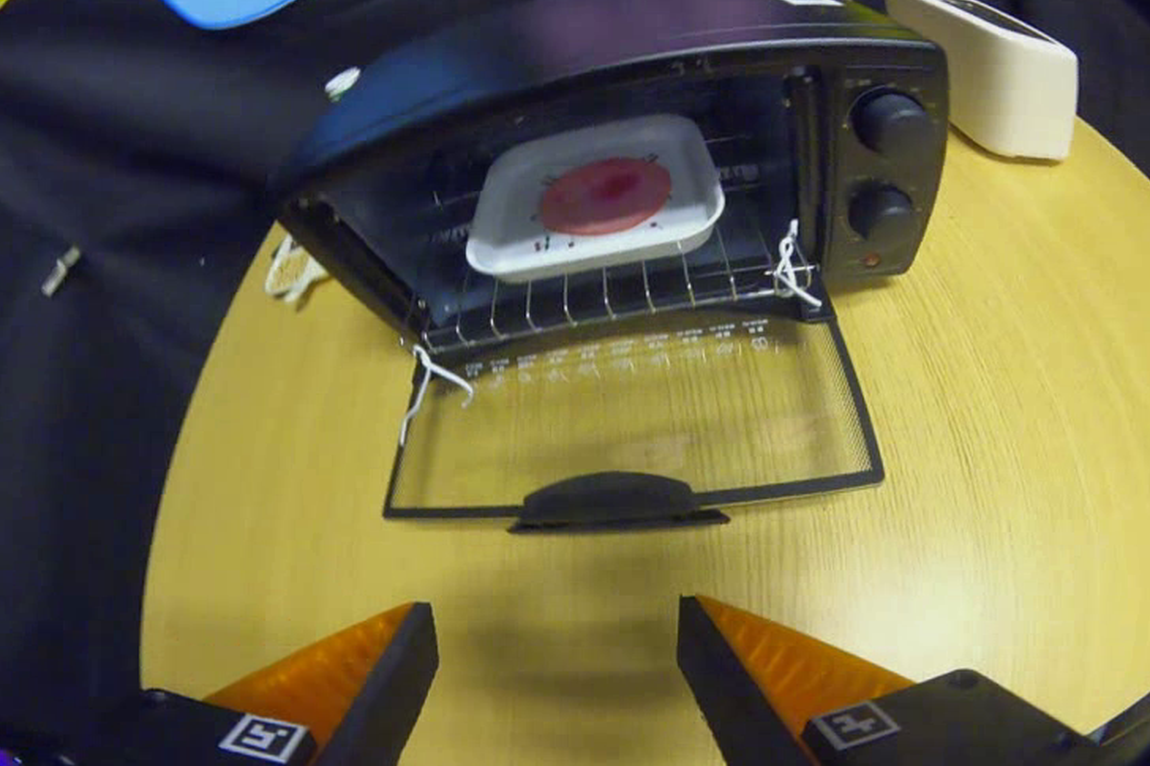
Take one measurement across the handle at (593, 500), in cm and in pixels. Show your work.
Actual size ≈ 9.8 cm
Endpoints: (522, 503), (699, 498)
Size in the image = √((699 - 522)² + (503 - 498)²) = 177 px
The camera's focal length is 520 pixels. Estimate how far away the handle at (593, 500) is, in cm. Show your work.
Distance from the camera = focal length × actual size / size in the image = 520 × 9.8 / 177 = 28.8 cm
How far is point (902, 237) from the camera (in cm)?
21.5
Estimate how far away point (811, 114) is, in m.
0.170
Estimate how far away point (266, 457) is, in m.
0.414
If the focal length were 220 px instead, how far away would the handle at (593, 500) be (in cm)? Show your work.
Distance from the camera = focal length × actual size / size in the image = 220 × 9.8 / 177 = 12.2 cm
